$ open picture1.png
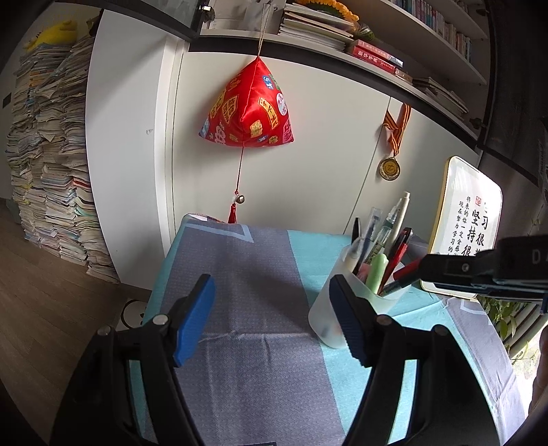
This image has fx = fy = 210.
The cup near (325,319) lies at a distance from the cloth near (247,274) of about 11.4 centimeters.
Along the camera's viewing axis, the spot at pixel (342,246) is 35.1 centimeters out.
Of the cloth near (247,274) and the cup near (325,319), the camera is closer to the cup.
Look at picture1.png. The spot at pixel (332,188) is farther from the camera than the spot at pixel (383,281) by 38.6 centimeters.
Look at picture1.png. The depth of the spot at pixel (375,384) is 4.2 centimeters.
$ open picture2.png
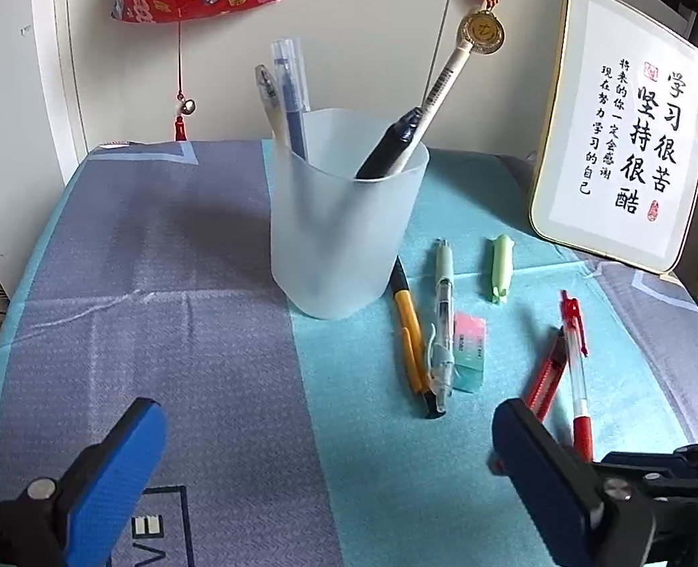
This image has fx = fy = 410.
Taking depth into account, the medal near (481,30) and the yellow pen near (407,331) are 49.5 centimeters apart.
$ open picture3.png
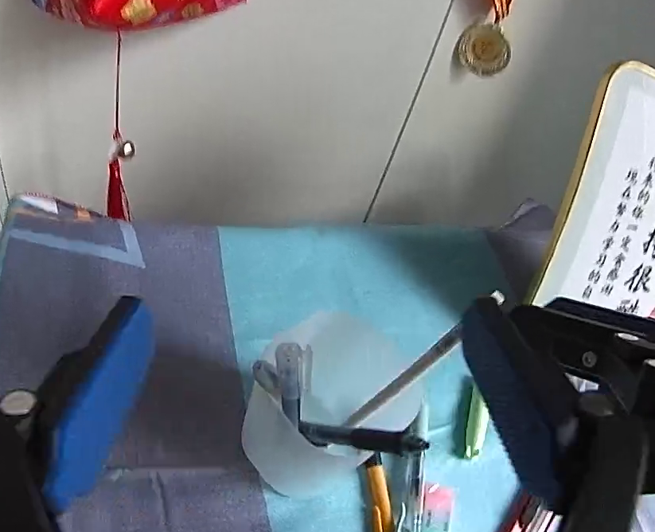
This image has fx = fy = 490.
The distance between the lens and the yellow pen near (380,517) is 26.3 centimeters.
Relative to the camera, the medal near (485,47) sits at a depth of 51.2 centimeters.
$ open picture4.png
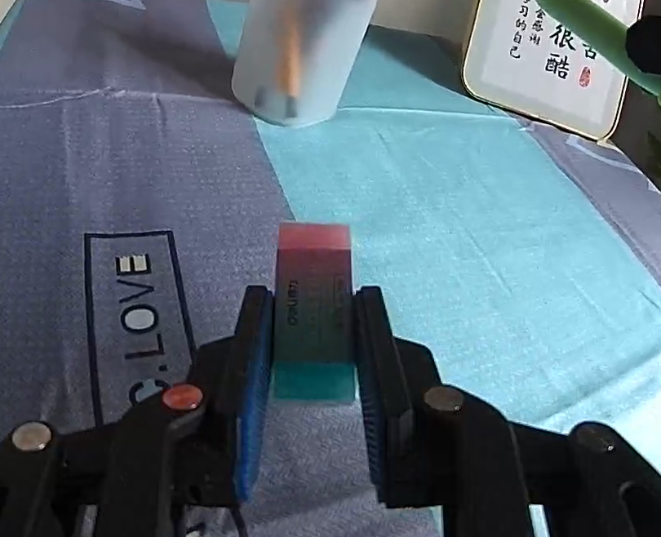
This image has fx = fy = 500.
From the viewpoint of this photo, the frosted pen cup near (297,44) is 26.1 centimeters away.
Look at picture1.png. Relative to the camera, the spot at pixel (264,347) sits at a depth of 18.0 centimeters.
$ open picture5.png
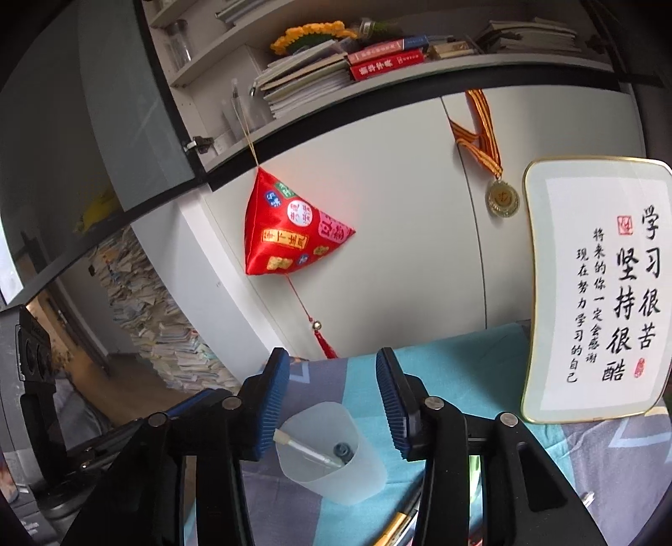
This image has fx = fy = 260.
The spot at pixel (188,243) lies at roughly 51.6 centimeters from the camera.
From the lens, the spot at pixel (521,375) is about 22.6 centimeters away.
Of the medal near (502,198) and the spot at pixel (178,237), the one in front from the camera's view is the medal near (502,198).
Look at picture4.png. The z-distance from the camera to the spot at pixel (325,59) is 27.4 centimeters.
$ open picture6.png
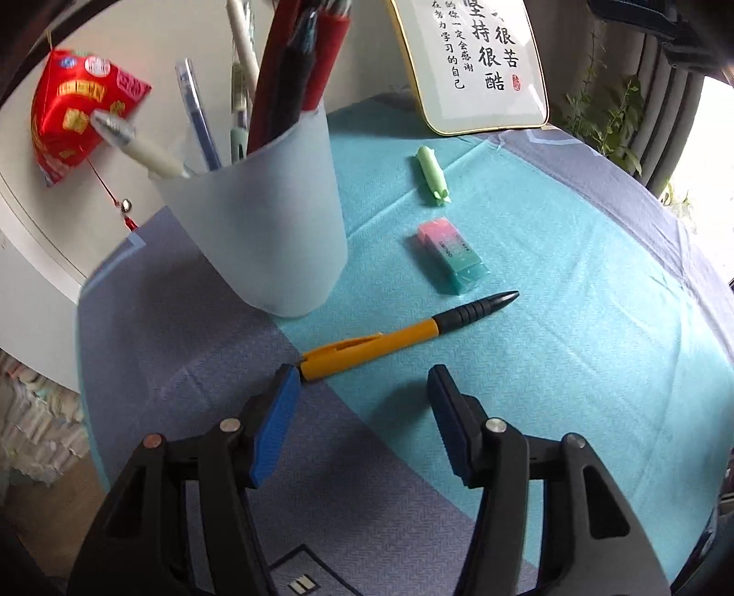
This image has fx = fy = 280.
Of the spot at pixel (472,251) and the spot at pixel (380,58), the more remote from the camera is the spot at pixel (380,58).
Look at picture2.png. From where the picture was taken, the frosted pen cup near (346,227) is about 18.7 centimeters away.
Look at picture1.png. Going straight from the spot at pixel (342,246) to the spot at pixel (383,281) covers 18.5 centimeters.
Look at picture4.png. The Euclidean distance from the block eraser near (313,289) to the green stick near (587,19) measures 12.0 centimeters.
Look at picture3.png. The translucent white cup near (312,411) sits 21.1 centimeters from the camera.
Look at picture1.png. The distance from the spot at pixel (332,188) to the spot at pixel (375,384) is 54.6 centimeters.
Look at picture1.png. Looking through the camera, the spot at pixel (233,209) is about 44.1 centimeters away.
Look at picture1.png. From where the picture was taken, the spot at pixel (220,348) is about 16.8 centimeters away.
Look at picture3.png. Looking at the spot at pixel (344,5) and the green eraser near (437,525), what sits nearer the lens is the green eraser near (437,525).
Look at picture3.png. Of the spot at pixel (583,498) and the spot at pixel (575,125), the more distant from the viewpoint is the spot at pixel (575,125).
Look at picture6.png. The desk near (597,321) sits 13.1 centimeters from the camera.
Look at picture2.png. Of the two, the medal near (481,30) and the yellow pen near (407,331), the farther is the medal.
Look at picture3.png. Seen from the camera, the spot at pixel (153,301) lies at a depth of 32.4 centimeters.
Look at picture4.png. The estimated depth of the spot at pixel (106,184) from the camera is 21.8 centimeters.
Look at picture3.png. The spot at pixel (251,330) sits 33.3 centimeters from the camera.
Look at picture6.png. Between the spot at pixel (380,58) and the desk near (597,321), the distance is 62.5 centimeters.
